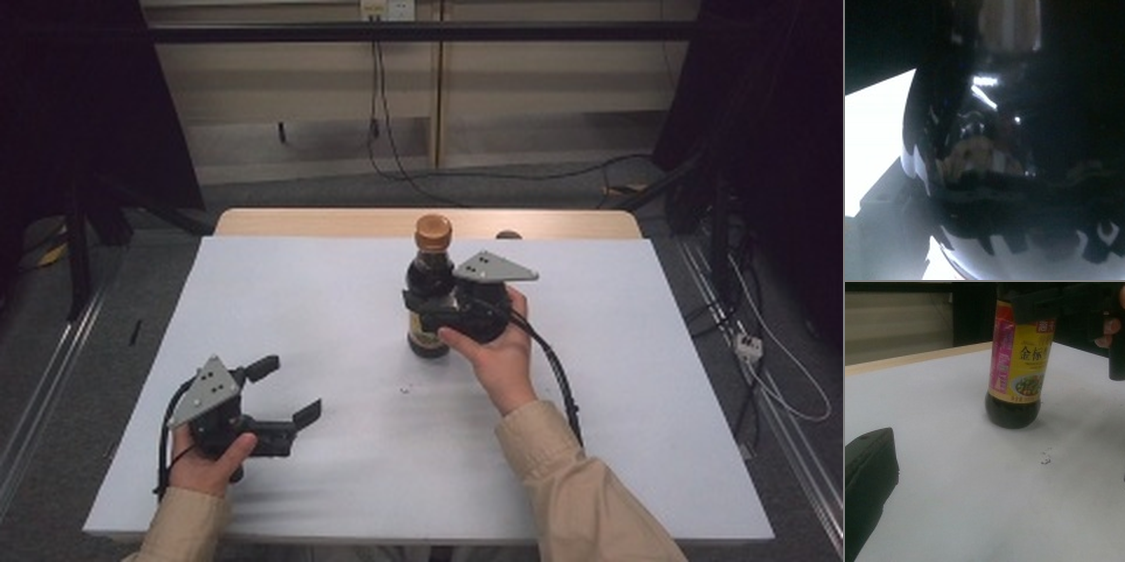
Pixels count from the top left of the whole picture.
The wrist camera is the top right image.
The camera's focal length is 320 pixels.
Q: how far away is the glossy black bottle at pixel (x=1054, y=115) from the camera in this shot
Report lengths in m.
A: 0.056
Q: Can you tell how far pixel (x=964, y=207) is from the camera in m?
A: 0.067
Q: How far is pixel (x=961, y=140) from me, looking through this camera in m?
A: 0.063
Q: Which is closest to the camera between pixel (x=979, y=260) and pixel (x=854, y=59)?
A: pixel (x=979, y=260)
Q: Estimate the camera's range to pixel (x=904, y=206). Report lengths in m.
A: 0.077
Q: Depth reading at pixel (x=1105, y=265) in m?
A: 0.067
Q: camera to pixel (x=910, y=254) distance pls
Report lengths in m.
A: 0.082
